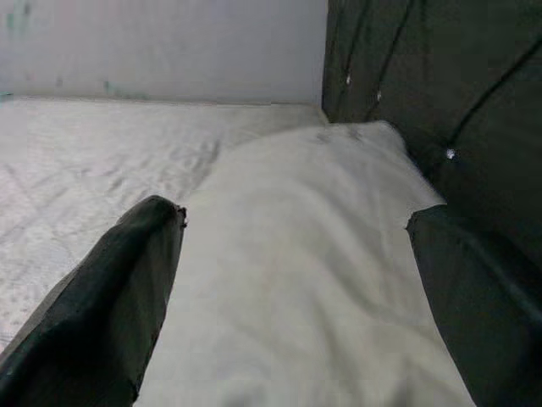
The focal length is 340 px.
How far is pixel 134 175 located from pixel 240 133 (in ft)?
1.217

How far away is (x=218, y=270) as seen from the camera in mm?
231

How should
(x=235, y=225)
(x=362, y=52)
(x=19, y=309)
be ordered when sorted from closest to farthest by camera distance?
(x=235, y=225) → (x=19, y=309) → (x=362, y=52)

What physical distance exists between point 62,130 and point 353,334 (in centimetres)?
108.8

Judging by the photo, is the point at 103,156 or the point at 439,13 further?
the point at 103,156

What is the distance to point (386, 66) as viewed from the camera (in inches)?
22.90

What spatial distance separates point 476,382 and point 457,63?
377 millimetres

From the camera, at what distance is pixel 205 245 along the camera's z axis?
25.2 cm

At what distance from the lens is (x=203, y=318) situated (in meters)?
0.199

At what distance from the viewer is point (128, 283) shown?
0.064m

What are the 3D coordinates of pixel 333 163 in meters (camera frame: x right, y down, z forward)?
(0.061, -0.036, 0.343)

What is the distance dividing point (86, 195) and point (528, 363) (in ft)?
2.314

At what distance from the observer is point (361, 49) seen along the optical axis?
74.8 centimetres

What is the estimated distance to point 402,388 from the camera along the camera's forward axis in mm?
148

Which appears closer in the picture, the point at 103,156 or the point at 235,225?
the point at 235,225

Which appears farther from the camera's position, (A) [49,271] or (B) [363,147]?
(A) [49,271]

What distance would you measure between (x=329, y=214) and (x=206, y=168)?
55.7 centimetres

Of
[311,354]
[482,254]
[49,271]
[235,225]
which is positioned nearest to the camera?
[482,254]

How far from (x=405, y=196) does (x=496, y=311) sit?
237 millimetres

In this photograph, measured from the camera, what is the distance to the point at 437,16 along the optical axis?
41.2cm

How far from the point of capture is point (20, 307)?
0.397 meters

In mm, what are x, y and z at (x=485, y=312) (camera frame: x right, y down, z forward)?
(43, 23, 70)

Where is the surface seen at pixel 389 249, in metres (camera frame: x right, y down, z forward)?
(0.076, 0.032, 0.223)
